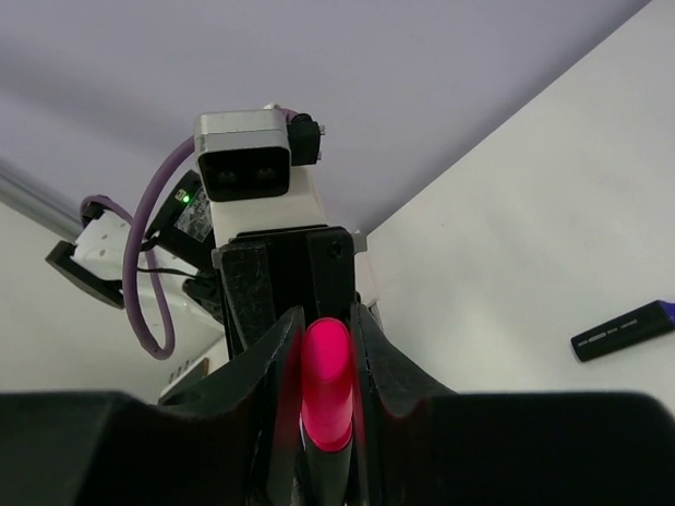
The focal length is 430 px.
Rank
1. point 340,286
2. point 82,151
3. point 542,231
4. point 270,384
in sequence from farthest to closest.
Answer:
point 82,151, point 542,231, point 340,286, point 270,384

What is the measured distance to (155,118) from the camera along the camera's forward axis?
612 millimetres

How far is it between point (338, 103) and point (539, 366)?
1.435ft

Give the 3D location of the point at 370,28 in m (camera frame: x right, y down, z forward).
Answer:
(0.043, -0.295, 0.568)

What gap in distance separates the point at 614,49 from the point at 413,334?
0.447 meters

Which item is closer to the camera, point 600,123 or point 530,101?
point 600,123

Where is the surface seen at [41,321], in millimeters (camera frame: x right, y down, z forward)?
(-542, 125, 787)

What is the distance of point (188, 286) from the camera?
1.150 feet

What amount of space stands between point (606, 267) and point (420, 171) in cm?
36.0

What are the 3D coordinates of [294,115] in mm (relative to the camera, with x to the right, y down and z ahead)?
(-21, -69, 216)

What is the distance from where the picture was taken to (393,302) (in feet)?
1.883

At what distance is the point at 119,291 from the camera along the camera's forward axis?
49.4 cm

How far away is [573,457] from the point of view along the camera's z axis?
30 millimetres

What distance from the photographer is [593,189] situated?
1.461 ft

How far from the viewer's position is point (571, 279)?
0.404 m

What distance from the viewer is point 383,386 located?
77mm

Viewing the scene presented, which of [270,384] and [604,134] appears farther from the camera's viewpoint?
[604,134]

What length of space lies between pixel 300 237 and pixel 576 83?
0.530 meters

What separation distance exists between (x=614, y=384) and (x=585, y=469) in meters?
0.367

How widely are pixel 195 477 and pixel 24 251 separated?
82.2cm

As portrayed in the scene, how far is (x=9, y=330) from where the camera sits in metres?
0.793

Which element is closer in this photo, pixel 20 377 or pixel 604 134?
pixel 604 134

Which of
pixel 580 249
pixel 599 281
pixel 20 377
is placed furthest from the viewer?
pixel 20 377
